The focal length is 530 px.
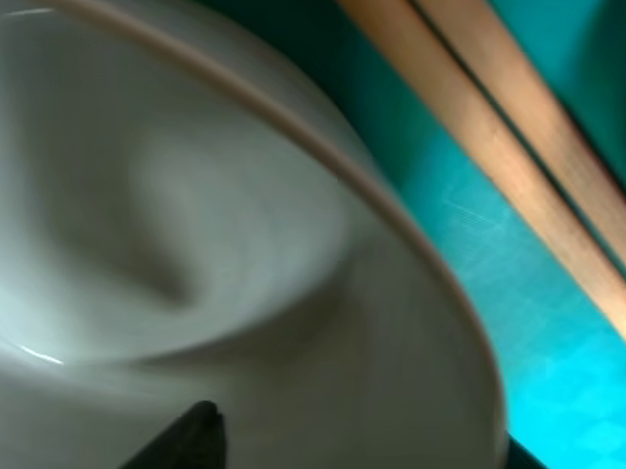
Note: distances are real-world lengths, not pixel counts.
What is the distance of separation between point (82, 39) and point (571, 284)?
9.9cm

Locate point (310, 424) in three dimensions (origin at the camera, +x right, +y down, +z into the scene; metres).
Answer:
(0.000, 0.037, 0.104)

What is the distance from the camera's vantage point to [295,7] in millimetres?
79

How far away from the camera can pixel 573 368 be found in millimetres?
120

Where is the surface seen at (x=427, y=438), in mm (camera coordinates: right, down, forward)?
(19, 34, 86)

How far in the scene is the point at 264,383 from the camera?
0.367 feet

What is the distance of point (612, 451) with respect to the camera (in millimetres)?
140

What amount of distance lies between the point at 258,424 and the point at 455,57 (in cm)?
7.9

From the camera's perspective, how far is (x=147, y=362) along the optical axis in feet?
0.387

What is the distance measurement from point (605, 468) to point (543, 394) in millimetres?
42

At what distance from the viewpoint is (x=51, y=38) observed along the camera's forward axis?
0.261ft

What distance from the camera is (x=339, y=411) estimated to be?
0.332ft

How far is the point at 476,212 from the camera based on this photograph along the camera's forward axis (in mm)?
97

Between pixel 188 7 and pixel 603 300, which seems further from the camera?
pixel 603 300

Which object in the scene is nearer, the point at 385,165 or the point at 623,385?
the point at 385,165

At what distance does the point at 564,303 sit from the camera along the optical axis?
109 mm

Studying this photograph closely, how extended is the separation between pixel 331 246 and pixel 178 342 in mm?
42

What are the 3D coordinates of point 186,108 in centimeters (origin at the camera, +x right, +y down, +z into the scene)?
(-2.0, -2.0, 8.4)

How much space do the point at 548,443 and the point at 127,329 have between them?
11.2 cm

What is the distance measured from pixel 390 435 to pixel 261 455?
0.029 metres
